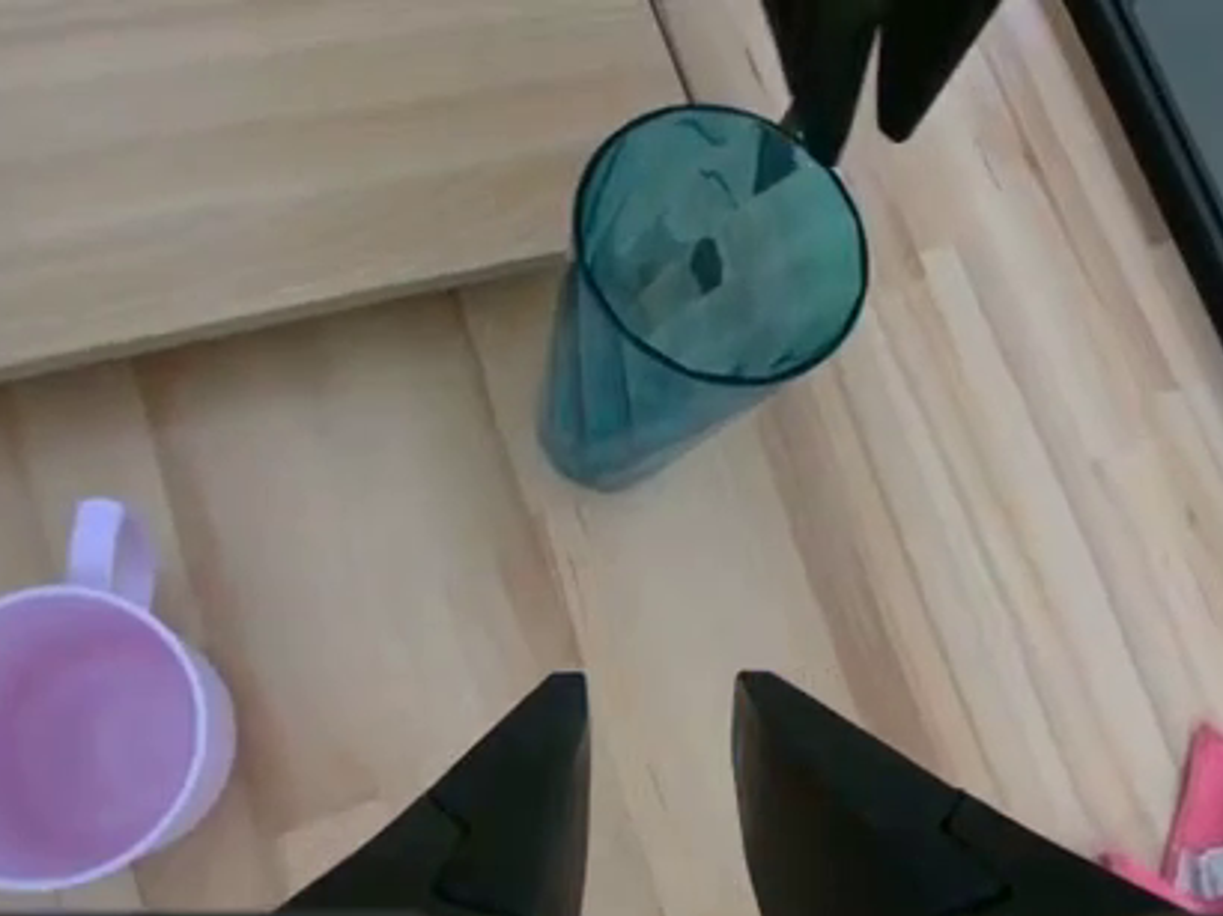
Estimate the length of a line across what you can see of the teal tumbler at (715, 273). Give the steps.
Real size ≈ 10.3 cm
Opposite edges: (686, 445), (743, 110)
Apparent size = √((743 − 686)² + (445 − 110)²) = 340 px
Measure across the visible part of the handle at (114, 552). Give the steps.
Real size ≈ 2.9 cm
Opposite edges: (107, 592), (123, 504)
Apparent size = √((123 − 107)² + (592 − 504)²) = 89 px
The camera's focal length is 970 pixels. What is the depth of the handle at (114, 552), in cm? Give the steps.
Depth = focal length × real size / apparent size = 970 × 2.9 / 89 = 31.6 cm
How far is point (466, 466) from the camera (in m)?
0.414
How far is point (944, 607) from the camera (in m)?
0.444
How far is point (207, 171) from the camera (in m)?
0.375
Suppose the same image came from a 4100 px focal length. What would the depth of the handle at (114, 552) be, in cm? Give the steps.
Depth = focal length × real size / apparent size = 4100 × 2.9 / 89 = 133.6 cm
